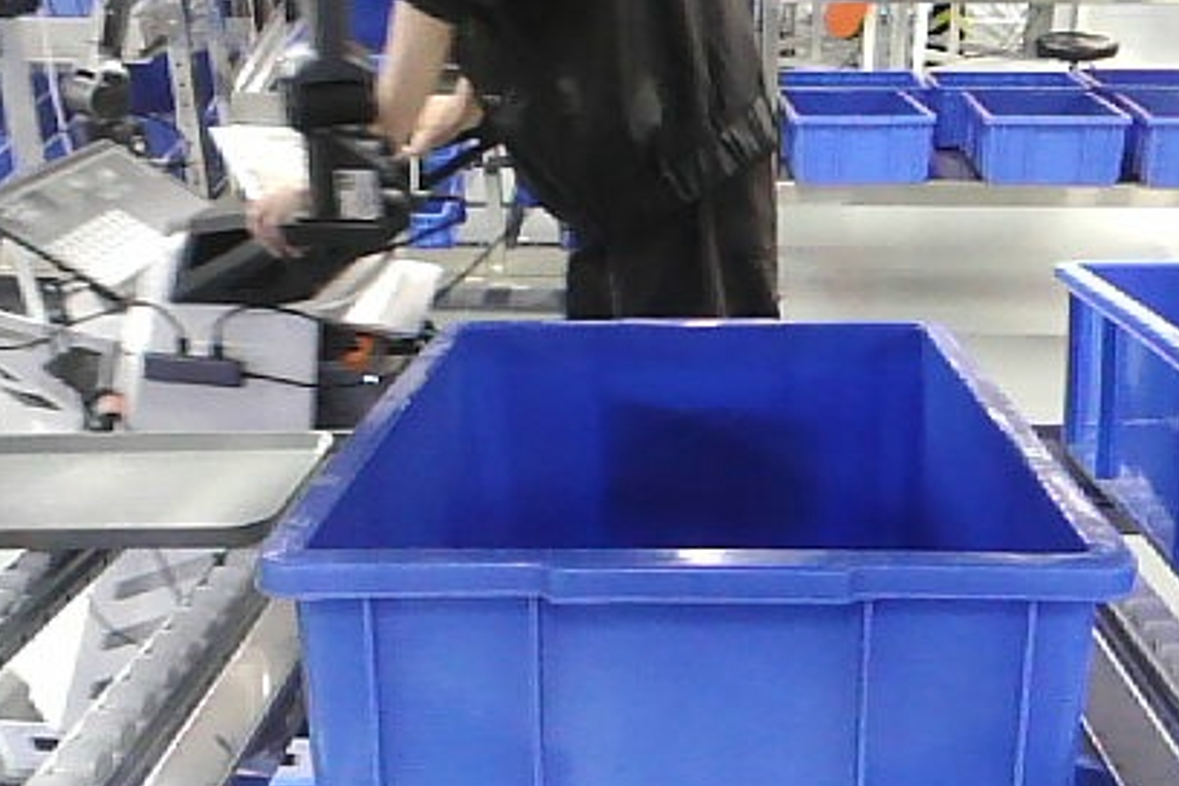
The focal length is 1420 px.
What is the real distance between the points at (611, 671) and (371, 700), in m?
0.100
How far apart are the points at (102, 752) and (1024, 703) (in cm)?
50.8
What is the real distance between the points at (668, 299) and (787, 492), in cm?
69.0
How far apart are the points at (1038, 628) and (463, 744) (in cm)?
24.5
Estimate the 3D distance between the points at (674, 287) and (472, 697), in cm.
112.7
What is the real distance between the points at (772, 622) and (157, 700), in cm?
45.3
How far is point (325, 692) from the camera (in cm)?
59.3
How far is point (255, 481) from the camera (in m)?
1.197
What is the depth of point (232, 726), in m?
0.753
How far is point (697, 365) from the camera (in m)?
1.011
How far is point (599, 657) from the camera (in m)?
0.591
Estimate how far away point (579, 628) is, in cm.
58.7
